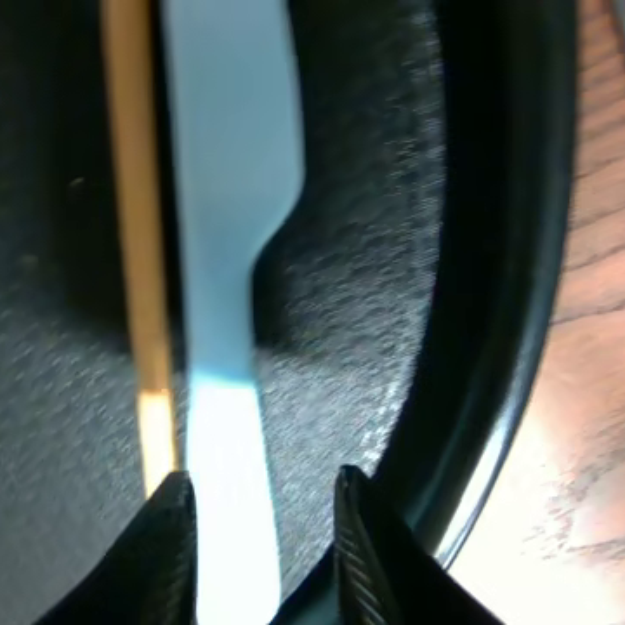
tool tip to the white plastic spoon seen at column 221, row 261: 4.8 cm
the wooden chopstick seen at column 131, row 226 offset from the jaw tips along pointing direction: 3.4 cm
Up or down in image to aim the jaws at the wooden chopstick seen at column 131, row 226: Up
